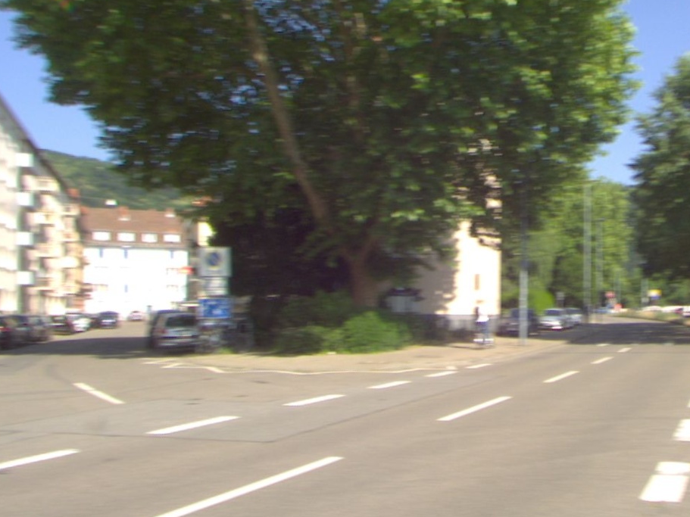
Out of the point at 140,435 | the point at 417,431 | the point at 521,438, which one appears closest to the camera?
the point at 521,438

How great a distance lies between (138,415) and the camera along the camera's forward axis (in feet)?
37.8

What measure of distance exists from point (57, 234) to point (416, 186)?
67.6 metres

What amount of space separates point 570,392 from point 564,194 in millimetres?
19144

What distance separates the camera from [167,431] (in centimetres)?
989

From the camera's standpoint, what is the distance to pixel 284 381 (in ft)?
55.2

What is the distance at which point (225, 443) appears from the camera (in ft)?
28.9

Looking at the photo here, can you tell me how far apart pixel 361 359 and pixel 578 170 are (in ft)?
46.1

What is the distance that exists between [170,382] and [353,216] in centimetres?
1054

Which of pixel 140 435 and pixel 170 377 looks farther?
pixel 170 377

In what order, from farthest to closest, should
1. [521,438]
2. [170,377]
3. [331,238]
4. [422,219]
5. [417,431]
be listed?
[331,238], [422,219], [170,377], [417,431], [521,438]

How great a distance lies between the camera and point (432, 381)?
15989mm

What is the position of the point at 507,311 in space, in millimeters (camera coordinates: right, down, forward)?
(9688, 2987, 43379)

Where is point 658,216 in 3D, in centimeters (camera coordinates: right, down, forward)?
(1389, -184, 3149)

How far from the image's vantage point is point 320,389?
49.2 feet

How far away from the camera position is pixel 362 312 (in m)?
24.8

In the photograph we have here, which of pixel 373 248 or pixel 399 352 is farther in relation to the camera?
pixel 373 248

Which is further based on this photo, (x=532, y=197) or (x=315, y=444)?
(x=532, y=197)

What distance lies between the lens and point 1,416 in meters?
11.9

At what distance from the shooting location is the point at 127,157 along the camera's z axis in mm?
32998

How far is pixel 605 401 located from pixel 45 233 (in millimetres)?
69246

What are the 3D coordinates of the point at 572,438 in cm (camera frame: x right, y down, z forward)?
(268, 204, 839)

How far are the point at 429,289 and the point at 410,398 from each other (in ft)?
91.5
